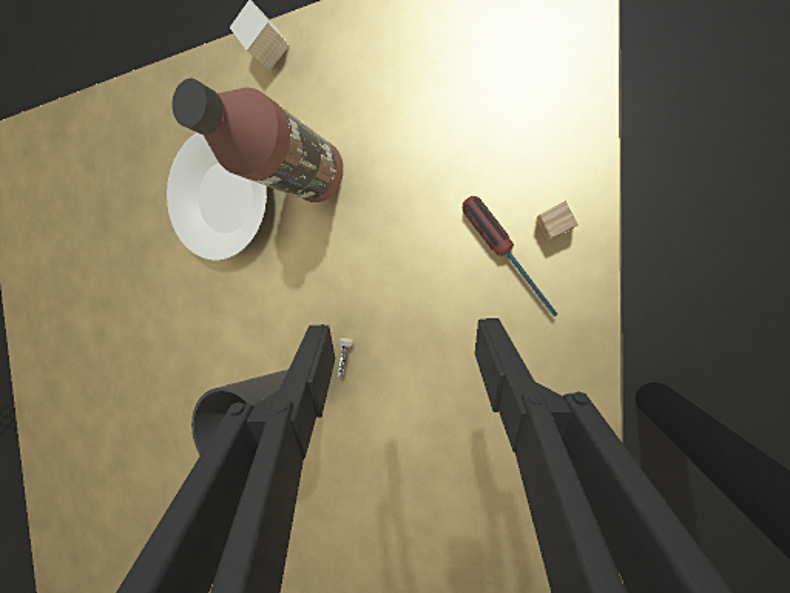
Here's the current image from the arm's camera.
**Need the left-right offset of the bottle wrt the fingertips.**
Left by 10.4 cm.

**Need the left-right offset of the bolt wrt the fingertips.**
Left by 6.0 cm.

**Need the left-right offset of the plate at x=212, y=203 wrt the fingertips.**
Left by 23.0 cm.

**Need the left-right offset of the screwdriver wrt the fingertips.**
Right by 8.4 cm.

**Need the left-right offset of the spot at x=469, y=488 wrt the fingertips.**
Right by 7.0 cm.

